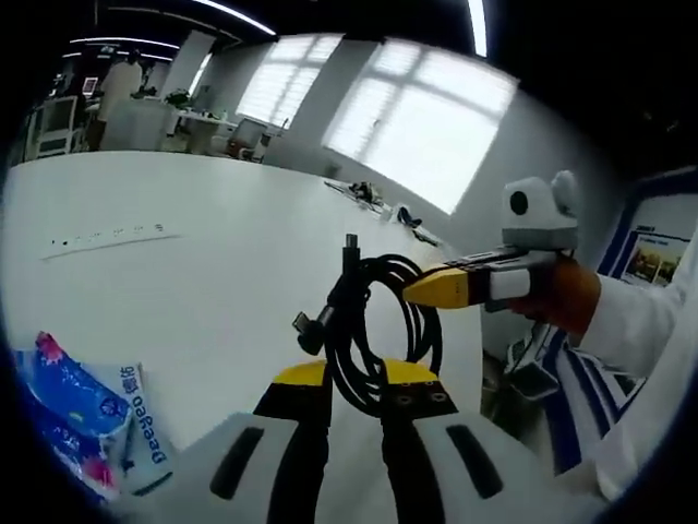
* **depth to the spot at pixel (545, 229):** 14.8 cm
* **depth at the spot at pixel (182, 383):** 14.4 cm
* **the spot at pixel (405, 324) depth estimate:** 42.3 cm
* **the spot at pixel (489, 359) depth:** 202.5 cm
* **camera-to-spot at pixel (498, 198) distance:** 177.8 cm
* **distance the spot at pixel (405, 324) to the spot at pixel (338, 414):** 24.8 cm
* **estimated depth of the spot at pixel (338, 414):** 20.6 cm
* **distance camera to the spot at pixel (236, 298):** 27.6 cm
